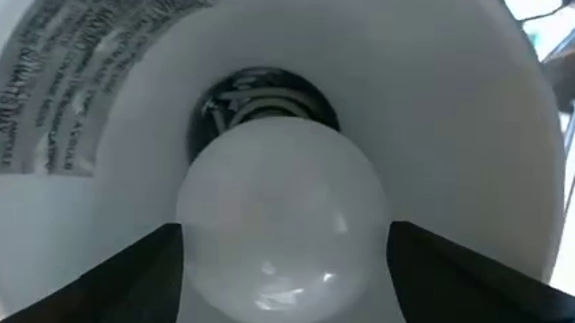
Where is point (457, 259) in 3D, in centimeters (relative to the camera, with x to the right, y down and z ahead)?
(3.2, 1.8, 8.4)

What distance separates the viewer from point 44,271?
0.368ft

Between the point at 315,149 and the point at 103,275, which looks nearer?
the point at 103,275

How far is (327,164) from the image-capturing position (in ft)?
0.340

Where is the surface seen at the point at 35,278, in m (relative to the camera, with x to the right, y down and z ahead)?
(-0.068, 0.031, 0.110)

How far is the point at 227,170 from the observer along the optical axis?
104mm

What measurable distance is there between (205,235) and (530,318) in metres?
0.068

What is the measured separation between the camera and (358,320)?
0.394 feet

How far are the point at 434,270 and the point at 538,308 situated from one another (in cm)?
2.2

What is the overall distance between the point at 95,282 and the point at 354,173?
6.2 cm

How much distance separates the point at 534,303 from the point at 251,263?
5.7 cm

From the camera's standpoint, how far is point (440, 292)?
0.279 ft

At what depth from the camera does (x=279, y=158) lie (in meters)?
0.103

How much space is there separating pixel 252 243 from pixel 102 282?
0.131ft

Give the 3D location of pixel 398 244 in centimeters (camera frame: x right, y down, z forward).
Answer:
(2.5, 1.9, 10.2)

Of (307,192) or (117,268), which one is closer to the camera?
(117,268)

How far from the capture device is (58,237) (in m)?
0.115

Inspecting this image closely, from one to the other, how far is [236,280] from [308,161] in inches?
1.31

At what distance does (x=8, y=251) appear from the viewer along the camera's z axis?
0.104 m

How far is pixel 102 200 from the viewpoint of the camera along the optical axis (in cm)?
12.4

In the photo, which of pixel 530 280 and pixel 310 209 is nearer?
pixel 530 280
